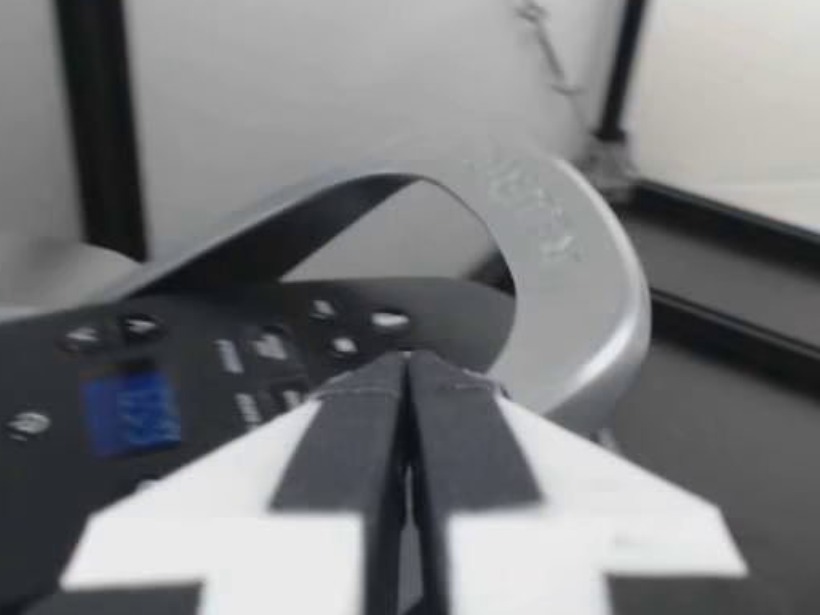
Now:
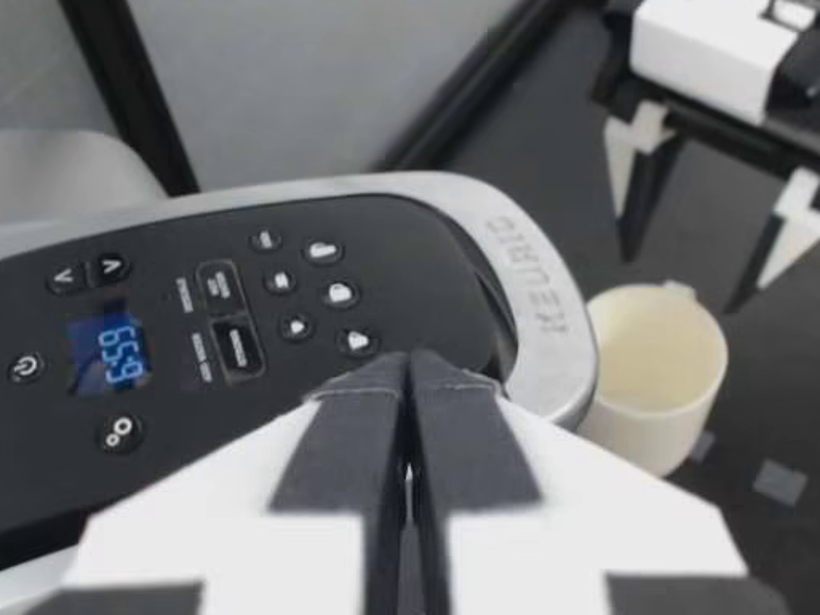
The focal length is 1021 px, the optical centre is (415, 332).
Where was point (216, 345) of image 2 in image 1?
[269, 406]
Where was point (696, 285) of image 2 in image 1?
hidden
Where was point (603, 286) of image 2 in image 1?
hidden
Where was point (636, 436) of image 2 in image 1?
out of view
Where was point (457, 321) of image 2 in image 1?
hidden
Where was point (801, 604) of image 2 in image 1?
out of view
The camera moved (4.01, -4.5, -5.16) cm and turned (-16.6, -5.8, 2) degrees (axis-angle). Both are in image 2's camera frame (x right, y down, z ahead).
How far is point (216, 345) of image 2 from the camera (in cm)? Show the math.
Same point in image 1: (269, 406)
Lens distortion: small
Without the rotation = (269, 406) rotated by (16.6, 5.8, -2) degrees = (370, 110)
Disparity in y = 110 - 345 = -235 px
Pixels from centre = 110 - 332 = -222 px
Depth = (focal length * move down - pixels from centre * move ahead) / disparity = (1021 * (-4.5) - (-222) * (-5.16)) / (-235) = (-4594.5 - 1145.52) / (-235) = -5740.02 / (-235) = 24.4 cm
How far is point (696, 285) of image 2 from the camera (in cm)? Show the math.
Same point in image 1: hidden, so can't triangulate
Depth by eye ~ 57.0 cm
